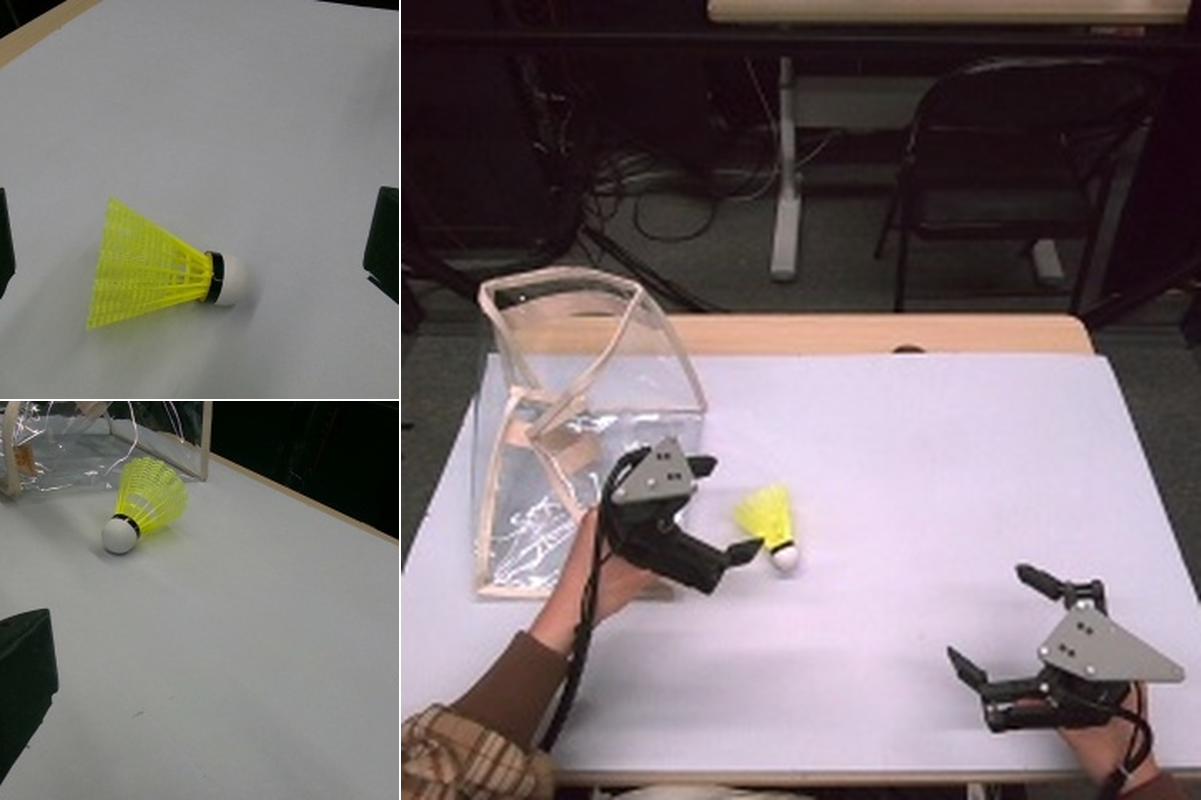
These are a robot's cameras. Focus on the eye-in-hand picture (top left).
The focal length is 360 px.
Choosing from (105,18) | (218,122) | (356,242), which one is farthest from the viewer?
(105,18)

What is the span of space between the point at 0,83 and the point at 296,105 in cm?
27.6

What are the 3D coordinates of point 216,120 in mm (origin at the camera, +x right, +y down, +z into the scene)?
(14, -65, 301)

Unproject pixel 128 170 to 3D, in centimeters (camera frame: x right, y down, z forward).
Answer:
(-5.2, -2.1, 26.0)

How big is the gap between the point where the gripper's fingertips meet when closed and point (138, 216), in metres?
0.071

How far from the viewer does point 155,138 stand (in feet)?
0.929

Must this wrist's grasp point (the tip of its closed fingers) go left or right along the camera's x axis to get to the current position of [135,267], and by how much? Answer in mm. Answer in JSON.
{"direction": "left", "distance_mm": 28}

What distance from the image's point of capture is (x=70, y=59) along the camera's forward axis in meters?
0.362

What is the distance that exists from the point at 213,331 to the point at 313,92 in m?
0.237

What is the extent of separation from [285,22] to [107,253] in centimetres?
37.1

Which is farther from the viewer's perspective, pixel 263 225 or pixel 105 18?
pixel 105 18

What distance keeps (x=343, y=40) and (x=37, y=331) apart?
1.294ft

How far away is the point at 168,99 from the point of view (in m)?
0.319

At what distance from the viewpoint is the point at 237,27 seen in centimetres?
41.1

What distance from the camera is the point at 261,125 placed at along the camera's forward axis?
29.8 cm

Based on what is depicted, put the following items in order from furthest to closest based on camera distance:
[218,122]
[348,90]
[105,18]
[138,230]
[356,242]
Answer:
[105,18] → [348,90] → [218,122] → [356,242] → [138,230]

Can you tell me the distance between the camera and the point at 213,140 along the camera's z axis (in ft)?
0.932

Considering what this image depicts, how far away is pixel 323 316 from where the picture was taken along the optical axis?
0.636 ft

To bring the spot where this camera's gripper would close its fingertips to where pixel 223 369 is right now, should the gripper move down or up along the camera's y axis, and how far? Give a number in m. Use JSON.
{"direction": "down", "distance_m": 0.079}

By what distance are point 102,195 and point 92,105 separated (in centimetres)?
10.8

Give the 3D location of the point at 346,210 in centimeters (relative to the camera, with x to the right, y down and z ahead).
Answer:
(9.4, 0.7, 24.2)

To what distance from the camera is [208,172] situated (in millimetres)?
261

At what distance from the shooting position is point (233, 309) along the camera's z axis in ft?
0.637

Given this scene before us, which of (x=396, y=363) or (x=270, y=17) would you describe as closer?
(x=396, y=363)

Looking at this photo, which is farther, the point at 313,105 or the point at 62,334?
the point at 313,105

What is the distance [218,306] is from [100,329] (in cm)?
6.3

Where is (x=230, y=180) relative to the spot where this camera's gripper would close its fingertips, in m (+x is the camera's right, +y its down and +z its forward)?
(0.022, -0.015, 0.145)
